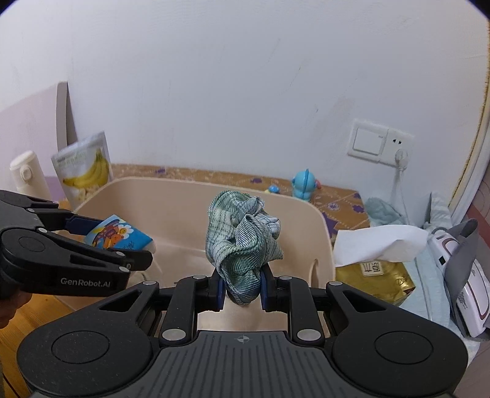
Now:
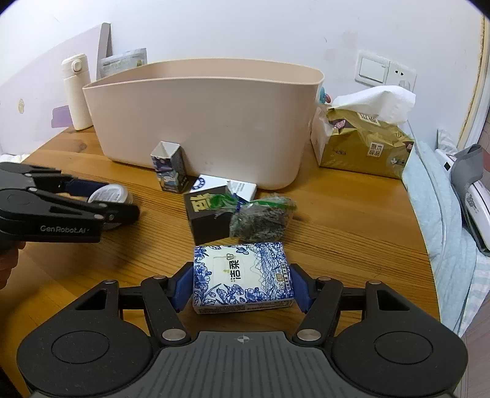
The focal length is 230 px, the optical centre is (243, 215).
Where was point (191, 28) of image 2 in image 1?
[156, 95]
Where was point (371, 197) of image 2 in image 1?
hidden
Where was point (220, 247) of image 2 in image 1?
out of view
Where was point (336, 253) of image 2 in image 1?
out of view
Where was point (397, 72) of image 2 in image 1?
[395, 141]
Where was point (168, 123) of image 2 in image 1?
hidden
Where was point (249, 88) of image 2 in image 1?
hidden
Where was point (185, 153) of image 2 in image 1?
hidden
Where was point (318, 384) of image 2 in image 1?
on the gripper
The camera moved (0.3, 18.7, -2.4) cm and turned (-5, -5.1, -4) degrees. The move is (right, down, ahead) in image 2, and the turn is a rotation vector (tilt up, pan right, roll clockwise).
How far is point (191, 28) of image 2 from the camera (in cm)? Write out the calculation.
Match in image 1: (156, 95)
Lens distortion: too large to triangulate
Depth ≈ 46.9 cm
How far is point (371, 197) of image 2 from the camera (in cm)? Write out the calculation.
Match in image 1: hidden, so can't triangulate
Depth ≈ 24.2 cm
